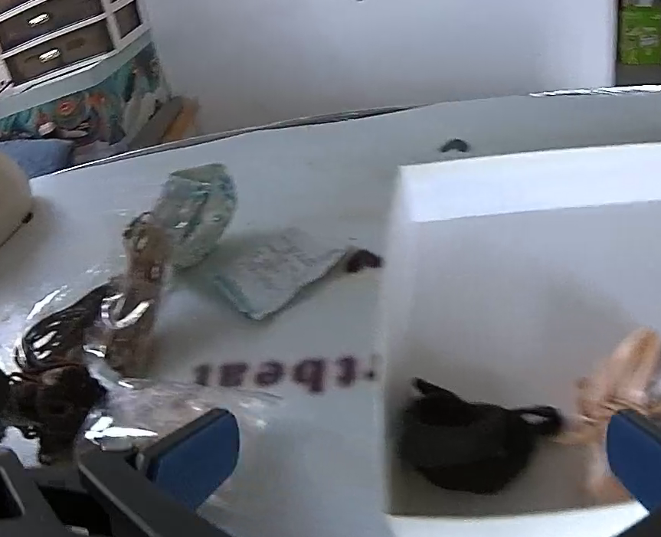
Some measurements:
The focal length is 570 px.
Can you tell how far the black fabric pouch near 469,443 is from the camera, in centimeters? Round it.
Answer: 25 cm
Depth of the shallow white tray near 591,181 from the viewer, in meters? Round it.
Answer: 0.39 m
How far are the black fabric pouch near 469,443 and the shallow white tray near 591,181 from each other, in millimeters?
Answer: 247 mm
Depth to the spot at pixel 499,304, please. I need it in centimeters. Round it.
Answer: 35 cm
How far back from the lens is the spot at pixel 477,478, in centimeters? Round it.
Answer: 25 cm
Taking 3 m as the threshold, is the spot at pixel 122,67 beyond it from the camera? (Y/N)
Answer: N
